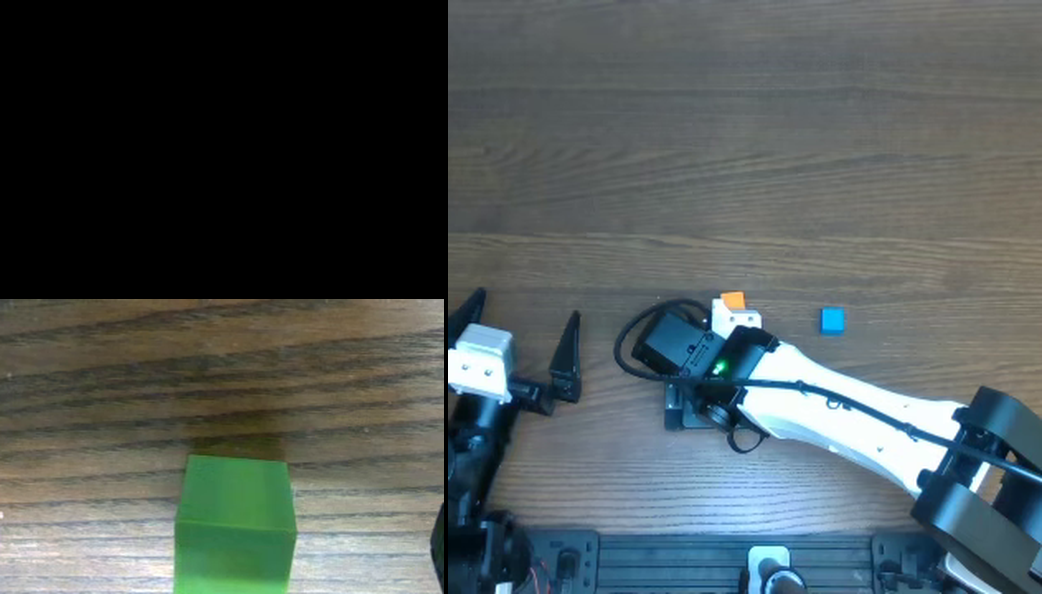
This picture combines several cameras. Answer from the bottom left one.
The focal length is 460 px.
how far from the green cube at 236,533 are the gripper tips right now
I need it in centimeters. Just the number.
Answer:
0.7
